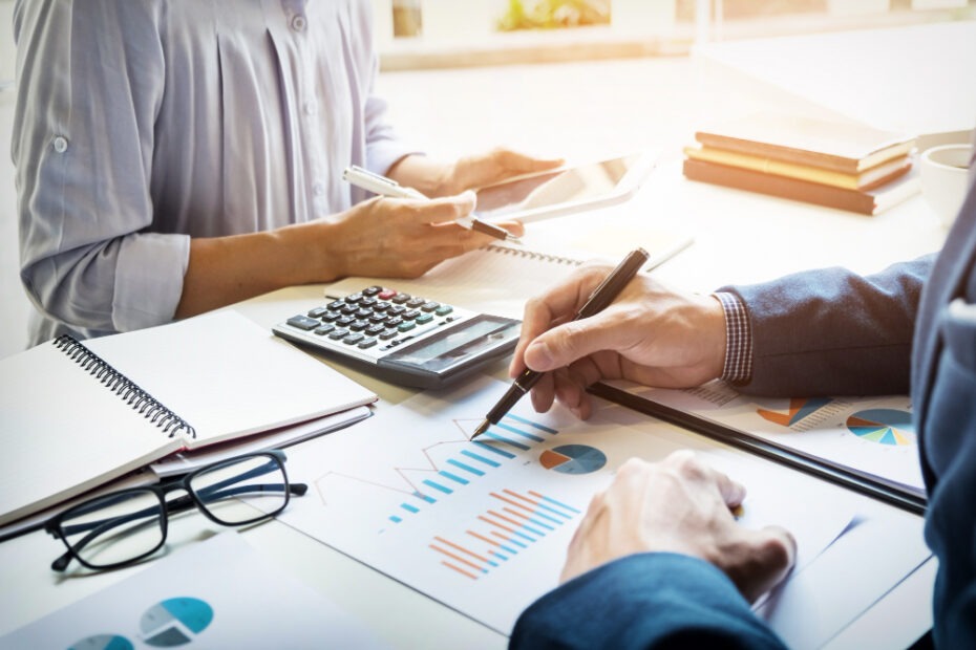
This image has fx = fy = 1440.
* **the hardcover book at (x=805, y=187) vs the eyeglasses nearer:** the eyeglasses
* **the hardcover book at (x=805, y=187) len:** 19.0 centimeters
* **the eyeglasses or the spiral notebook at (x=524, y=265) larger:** the spiral notebook
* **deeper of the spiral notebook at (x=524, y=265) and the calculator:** the spiral notebook
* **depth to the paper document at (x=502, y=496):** 74.7 centimeters
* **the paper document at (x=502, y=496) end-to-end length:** 28.7 centimeters
